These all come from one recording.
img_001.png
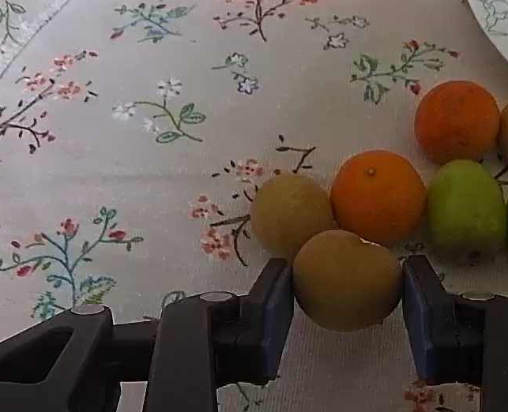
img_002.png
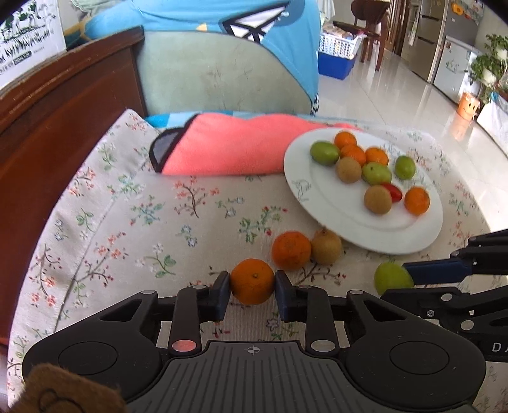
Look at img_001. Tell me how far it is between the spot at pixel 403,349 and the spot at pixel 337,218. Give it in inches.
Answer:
1.9 inches
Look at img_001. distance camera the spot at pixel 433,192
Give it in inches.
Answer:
7.4 inches
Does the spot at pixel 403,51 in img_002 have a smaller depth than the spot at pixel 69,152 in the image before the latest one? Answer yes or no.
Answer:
no
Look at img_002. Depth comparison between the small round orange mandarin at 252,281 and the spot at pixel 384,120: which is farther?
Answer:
the spot at pixel 384,120
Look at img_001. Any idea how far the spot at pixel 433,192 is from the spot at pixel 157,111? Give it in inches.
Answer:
4.5 inches
